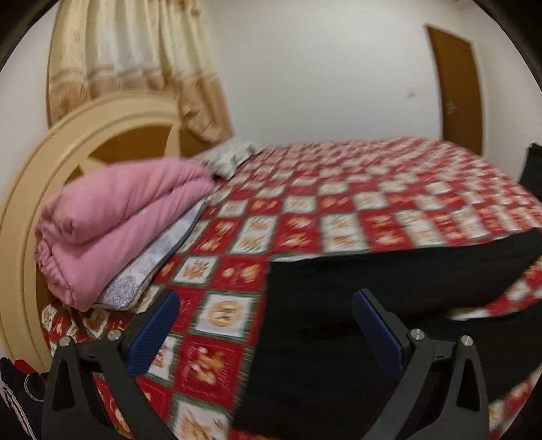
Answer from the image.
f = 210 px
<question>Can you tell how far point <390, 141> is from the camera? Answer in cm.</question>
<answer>118.2 centimeters</answer>
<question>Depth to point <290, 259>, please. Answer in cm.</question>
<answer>36.6 centimeters</answer>
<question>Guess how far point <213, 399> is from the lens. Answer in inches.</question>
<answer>7.1 inches</answer>
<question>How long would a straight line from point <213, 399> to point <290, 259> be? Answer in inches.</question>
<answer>10.3 inches</answer>
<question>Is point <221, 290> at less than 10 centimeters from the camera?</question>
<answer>no</answer>
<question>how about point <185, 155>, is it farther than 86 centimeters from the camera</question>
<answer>yes</answer>
